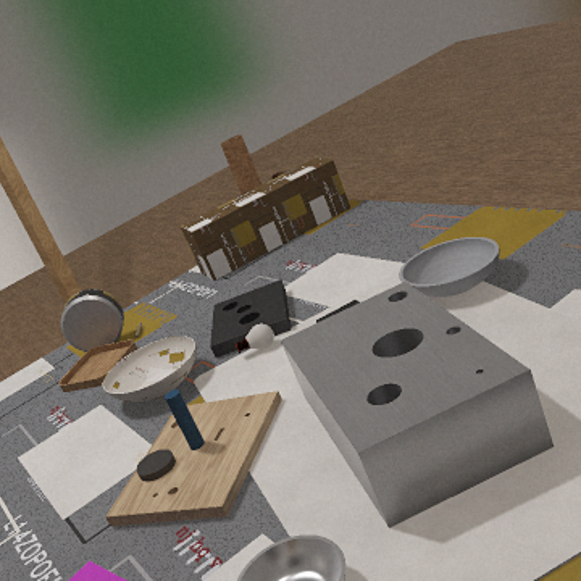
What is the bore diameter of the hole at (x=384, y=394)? 2.7 centimetres
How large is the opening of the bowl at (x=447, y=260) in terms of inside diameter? 9.9 centimetres
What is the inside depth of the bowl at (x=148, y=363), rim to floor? 3.0 centimetres
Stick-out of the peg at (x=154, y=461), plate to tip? 0.7 centimetres
